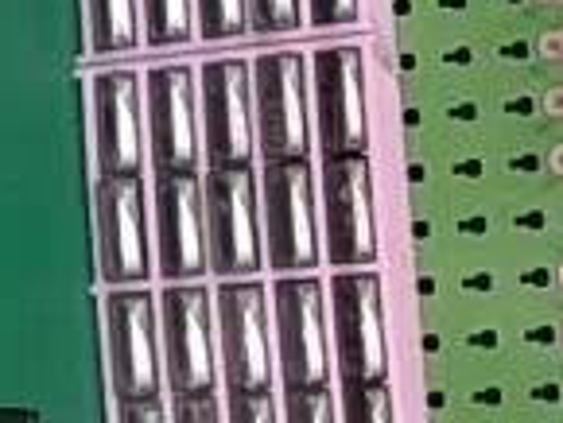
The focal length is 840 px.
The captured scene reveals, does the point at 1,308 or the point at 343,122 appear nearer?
the point at 1,308

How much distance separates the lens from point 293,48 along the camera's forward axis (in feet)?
1.977

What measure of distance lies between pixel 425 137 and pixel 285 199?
0.595 ft

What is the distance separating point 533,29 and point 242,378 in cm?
38.0

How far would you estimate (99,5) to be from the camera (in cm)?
65.0

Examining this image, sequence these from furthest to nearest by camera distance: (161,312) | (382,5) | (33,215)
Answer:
1. (382,5)
2. (161,312)
3. (33,215)

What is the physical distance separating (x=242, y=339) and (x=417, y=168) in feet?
0.743

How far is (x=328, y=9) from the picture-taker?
59.9 cm

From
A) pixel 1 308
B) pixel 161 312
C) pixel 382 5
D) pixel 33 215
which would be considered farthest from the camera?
pixel 382 5

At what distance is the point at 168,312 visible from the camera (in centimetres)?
63.0

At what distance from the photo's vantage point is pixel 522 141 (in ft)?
2.312

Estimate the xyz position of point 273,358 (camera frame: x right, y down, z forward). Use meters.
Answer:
(-0.003, 0.105, 0.610)

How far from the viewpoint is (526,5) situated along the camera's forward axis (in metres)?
0.702

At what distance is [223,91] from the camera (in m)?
0.619

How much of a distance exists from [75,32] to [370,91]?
0.758 feet

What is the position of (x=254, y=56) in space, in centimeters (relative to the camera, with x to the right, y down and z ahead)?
(-1.8, -11.3, 61.3)

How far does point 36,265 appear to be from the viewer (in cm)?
58.9

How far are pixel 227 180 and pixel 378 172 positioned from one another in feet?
0.359

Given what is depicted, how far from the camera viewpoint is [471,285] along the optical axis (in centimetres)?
72.2

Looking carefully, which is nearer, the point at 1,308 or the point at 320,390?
the point at 1,308

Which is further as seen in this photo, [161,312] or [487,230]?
[487,230]

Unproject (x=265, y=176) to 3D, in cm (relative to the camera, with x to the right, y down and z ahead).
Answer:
(-0.9, -2.5, 60.8)

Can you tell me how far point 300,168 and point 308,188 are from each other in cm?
1.5
